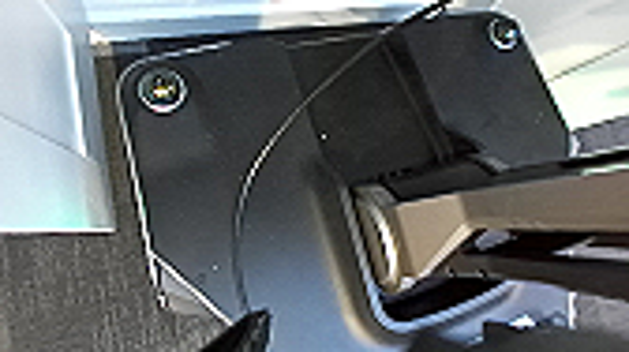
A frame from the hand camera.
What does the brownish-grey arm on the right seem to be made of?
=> It seems to be made of metal or hard plastic.
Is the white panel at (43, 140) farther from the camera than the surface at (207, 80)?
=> no
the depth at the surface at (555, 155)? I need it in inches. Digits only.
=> 20.5
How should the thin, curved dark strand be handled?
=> Gently, without pulling or snagging it.
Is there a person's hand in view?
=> No, none is visible.
